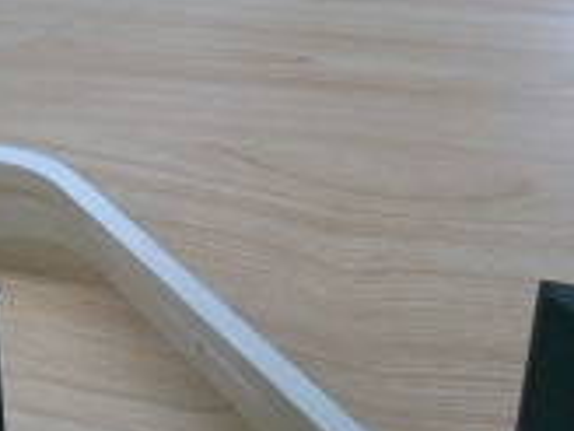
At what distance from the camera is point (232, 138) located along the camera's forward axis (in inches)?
9.88

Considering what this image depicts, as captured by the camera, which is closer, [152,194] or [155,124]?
[152,194]

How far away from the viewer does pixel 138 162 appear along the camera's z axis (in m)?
0.241

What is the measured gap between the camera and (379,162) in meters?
0.243

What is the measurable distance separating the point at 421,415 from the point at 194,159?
110 millimetres

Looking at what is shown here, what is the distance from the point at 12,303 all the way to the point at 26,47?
13.6cm

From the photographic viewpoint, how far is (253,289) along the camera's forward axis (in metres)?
0.202

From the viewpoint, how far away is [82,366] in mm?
181

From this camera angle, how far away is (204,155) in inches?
9.62

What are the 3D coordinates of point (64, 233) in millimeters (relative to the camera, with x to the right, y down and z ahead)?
(-62, 5, 207)

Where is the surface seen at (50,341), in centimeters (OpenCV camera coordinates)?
(-6.0, 3.2, 18.6)

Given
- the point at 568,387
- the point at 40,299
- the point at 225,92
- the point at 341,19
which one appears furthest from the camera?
the point at 341,19

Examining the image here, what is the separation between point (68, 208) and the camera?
188 millimetres

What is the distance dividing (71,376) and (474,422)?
0.311 feet

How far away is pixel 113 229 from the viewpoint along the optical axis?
0.175m

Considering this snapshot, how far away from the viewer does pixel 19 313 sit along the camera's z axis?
19.3 cm

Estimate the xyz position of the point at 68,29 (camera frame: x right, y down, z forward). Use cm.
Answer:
(-8.8, -7.4, 30.3)

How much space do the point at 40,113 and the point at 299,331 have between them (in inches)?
5.10

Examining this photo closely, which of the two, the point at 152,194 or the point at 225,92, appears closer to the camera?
the point at 152,194

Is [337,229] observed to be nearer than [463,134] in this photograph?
Yes

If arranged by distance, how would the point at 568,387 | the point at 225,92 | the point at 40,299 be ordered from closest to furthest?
the point at 568,387 < the point at 40,299 < the point at 225,92

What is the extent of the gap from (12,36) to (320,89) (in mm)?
127
